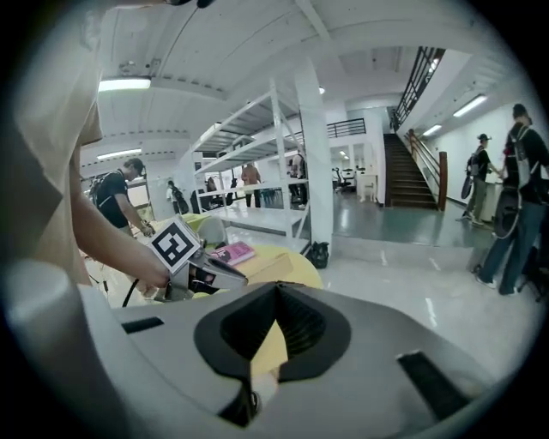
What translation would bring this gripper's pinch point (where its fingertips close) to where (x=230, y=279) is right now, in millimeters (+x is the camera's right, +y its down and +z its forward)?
(-75, 65, 112)

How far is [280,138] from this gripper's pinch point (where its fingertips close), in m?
1.12

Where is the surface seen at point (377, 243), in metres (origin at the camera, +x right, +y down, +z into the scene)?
(1.209, 0.312, 1.263)

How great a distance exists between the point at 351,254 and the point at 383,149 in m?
2.49

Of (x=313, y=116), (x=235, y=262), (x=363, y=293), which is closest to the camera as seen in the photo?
(x=235, y=262)

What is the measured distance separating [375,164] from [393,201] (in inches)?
49.96

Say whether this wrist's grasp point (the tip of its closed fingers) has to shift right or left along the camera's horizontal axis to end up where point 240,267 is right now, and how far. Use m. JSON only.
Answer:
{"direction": "left", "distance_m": 0.129}

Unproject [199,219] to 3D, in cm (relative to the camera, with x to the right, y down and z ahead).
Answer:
(-82.5, 3.8, 129.8)

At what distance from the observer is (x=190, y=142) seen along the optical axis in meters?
3.19

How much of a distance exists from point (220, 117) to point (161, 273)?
3285 mm

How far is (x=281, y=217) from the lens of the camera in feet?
5.05

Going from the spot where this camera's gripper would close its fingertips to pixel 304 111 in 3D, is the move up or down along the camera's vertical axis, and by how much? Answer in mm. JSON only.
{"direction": "up", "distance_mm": 1237}

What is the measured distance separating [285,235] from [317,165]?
1.20m

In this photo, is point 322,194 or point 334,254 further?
point 334,254

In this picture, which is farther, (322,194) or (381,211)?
(381,211)

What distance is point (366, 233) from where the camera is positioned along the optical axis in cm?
147.1

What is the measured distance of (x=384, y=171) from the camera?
227.4cm

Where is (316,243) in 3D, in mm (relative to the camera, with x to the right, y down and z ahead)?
(505, 319, 1487)

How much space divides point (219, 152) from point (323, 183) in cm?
232.9

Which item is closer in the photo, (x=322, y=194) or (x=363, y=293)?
(x=363, y=293)

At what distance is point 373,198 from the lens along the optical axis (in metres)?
3.12

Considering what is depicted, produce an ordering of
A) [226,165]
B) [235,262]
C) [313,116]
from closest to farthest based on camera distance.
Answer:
[235,262] < [313,116] < [226,165]

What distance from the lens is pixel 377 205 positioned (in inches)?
104.30

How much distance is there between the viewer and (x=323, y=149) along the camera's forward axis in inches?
49.16

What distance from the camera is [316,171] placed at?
133.1cm

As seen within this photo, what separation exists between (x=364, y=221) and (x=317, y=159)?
1336 millimetres

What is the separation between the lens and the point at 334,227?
1805 millimetres
